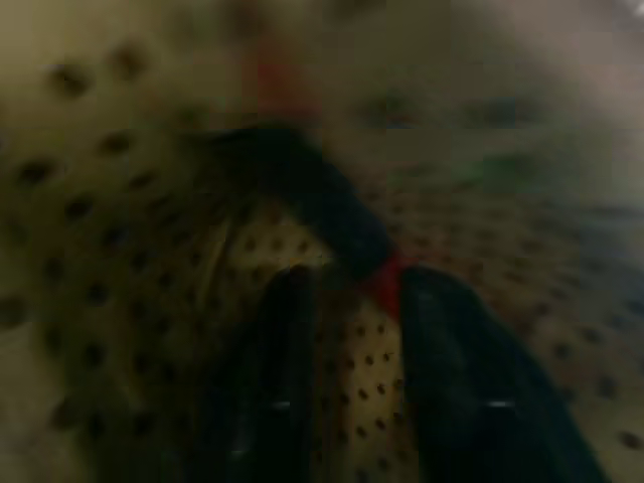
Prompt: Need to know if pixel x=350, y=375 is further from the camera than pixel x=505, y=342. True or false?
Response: true

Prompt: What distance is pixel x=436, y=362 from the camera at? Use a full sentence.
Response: In this image, the depth of pixel x=436, y=362 is roughly 6.5 cm.

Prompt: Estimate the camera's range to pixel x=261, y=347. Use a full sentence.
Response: From where the picture was taken, pixel x=261, y=347 is about 6.8 cm away.

